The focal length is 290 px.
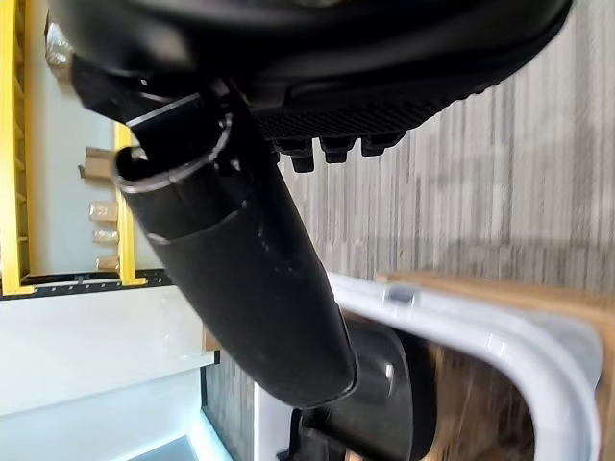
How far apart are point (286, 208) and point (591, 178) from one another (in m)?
0.675

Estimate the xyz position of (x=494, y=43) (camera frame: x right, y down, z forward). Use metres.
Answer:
(0.030, -0.031, 0.046)

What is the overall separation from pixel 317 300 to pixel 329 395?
1.30 inches

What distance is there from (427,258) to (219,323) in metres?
0.757

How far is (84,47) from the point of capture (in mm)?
46

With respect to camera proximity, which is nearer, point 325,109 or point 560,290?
point 325,109

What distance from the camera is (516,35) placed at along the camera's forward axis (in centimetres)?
4.5

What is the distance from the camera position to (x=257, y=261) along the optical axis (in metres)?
0.060

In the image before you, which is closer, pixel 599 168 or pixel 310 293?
pixel 310 293

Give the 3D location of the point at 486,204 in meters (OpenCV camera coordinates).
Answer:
(0.399, -0.078, 0.640)

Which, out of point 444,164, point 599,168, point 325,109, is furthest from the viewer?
point 444,164

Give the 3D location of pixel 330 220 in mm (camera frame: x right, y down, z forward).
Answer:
(90, -70, 1058)

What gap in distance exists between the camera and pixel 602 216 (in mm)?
488

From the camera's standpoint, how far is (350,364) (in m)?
0.085

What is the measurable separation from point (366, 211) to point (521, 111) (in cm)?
44.4

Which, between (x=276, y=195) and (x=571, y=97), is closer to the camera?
(x=276, y=195)

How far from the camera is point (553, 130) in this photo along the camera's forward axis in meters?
0.549

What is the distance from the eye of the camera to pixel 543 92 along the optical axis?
56.1 cm

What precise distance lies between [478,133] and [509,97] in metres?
0.084

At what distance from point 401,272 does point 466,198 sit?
0.253 m

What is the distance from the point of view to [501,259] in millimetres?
612

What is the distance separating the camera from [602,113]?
1.609 feet

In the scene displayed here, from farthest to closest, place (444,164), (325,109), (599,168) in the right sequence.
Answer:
(444,164) > (599,168) > (325,109)
